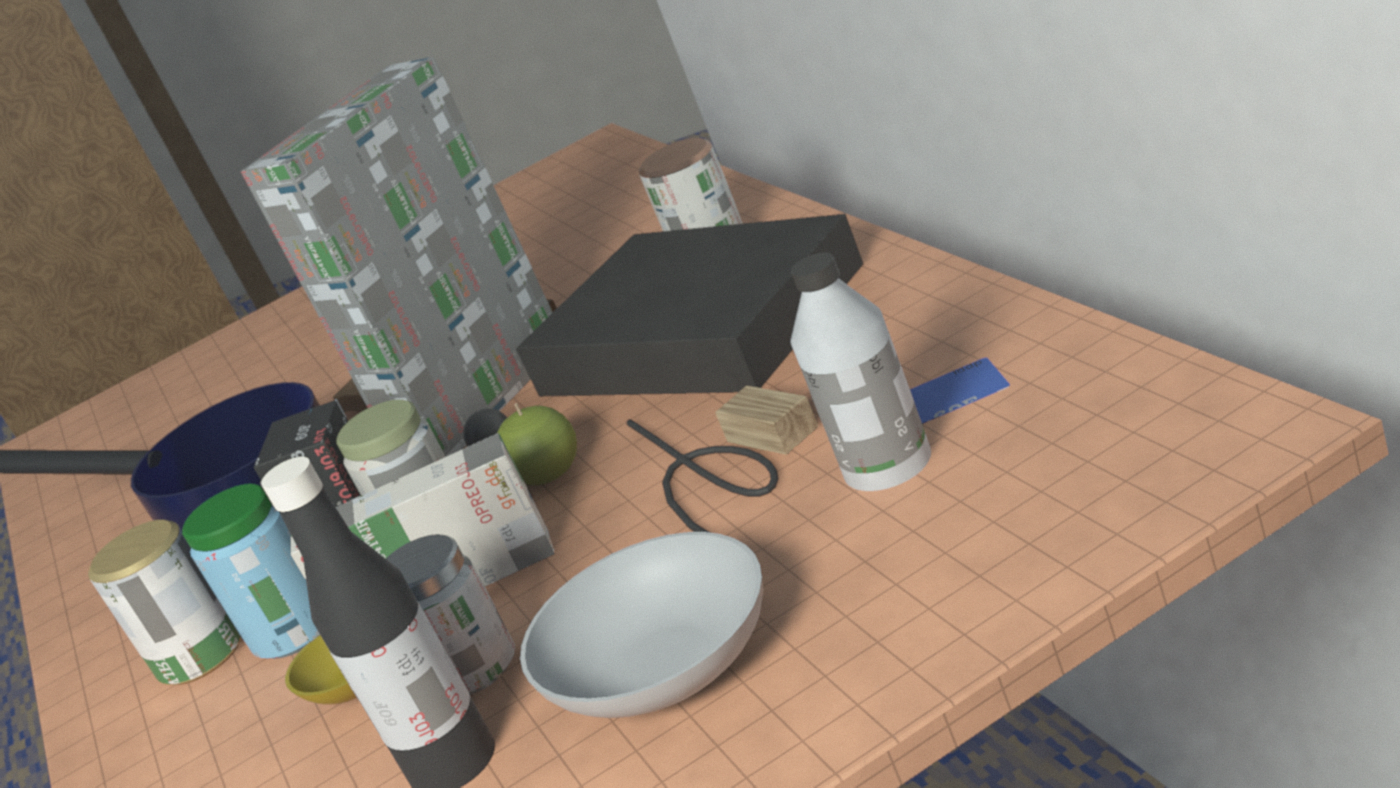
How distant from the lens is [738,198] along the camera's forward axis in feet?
5.658

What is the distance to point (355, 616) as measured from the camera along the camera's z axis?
978mm

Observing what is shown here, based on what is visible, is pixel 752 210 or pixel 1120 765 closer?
pixel 752 210

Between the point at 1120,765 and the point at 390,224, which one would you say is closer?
the point at 390,224

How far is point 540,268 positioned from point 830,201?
37.8 cm

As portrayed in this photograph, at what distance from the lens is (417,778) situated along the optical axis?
1.038m

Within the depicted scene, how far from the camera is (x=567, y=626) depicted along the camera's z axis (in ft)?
3.625

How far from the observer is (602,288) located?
4.949ft

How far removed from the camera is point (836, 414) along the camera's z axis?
1131mm

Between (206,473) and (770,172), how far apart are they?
0.847 m

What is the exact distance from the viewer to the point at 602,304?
147.7 cm

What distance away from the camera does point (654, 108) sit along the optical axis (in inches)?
180.30

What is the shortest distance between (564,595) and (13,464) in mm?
656

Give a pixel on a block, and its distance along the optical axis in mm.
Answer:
[767, 419], 1235 mm

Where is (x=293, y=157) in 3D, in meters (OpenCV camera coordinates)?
(-0.321, -0.187, 1.314)

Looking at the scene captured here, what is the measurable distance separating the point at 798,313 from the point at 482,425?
375 millimetres

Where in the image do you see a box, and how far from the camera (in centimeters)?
(685, 311), 139.9 centimeters

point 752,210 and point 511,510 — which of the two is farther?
point 752,210

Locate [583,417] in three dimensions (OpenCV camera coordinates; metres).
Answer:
(-0.100, 0.020, 1.421)
